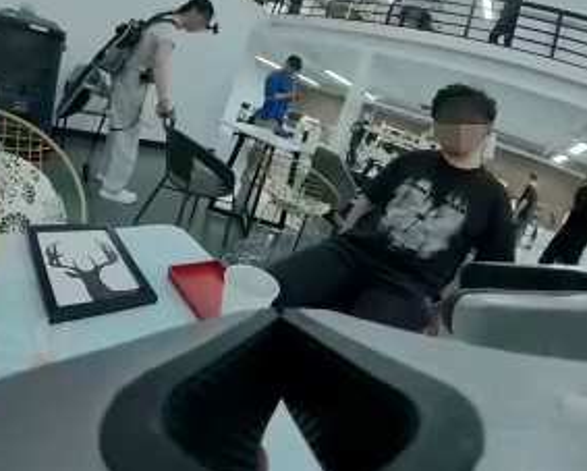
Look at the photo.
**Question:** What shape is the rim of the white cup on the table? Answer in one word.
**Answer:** Round

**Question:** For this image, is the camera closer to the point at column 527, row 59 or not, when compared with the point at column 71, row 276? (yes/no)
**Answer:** no

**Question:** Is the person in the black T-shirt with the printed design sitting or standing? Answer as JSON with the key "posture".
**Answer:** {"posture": "sitting"}

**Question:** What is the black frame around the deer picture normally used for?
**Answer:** Displaying a picture

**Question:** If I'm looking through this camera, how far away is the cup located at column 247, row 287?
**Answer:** approx. 43.9 centimetres

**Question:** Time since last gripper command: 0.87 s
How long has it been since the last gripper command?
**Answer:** 0.87 s

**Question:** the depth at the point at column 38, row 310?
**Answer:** approx. 32.5 centimetres

